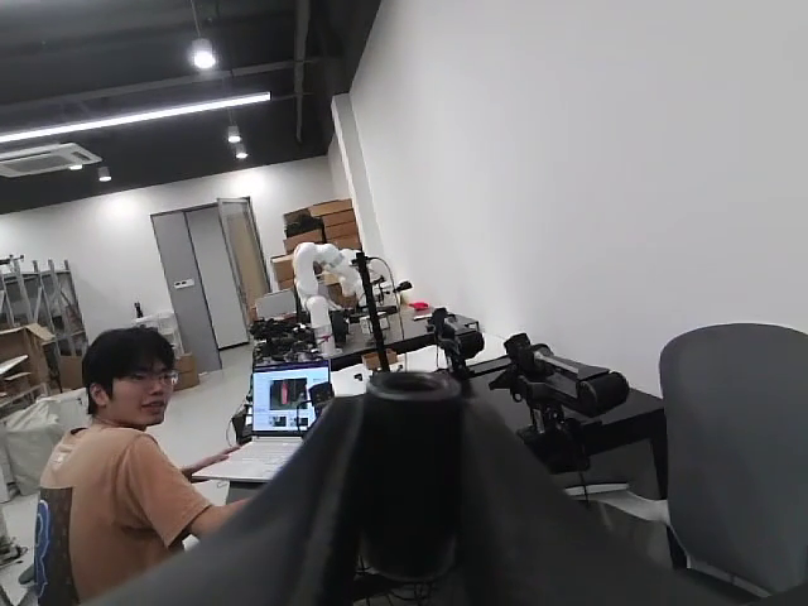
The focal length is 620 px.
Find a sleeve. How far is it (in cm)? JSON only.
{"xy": [164, 499], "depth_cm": 141.8}
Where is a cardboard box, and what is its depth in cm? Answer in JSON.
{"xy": [332, 207], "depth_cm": 614.4}
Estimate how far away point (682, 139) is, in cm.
137.0
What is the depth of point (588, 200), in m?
1.800
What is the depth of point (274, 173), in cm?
743.4
